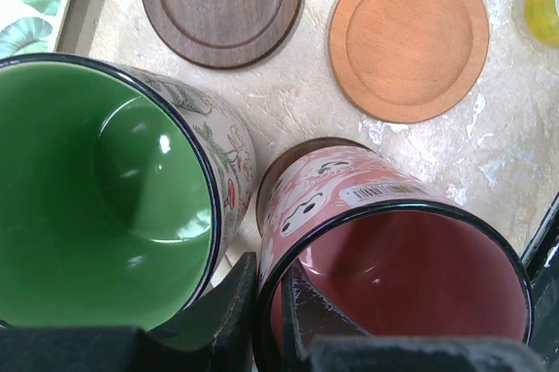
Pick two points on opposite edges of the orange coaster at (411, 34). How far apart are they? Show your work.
True size: about 8.9 cm
Opposite edges: (330, 42), (487, 42)
Size in the image = 487 - 330 = 157 px
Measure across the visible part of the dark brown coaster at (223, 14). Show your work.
True size: about 8.4 cm
Opposite edges: (147, 14), (296, 14)
Size in the image = 296 - 147 = 149 px
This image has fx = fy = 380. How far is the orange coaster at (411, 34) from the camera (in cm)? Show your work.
Depth = focal length * true size / size in the image = 380 * 8.9 / 157 = 21.5 cm
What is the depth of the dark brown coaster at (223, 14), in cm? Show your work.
Depth = focal length * true size / size in the image = 380 * 8.4 / 149 = 21.4 cm
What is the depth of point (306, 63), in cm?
22.1
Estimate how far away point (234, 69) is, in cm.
22.1
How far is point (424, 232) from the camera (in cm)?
17.6
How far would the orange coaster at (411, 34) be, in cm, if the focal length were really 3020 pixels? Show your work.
Depth = focal length * true size / size in the image = 3020 * 8.9 / 157 = 171.2 cm
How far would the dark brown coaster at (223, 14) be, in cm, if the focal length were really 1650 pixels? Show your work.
Depth = focal length * true size / size in the image = 1650 * 8.4 / 149 = 93.0 cm
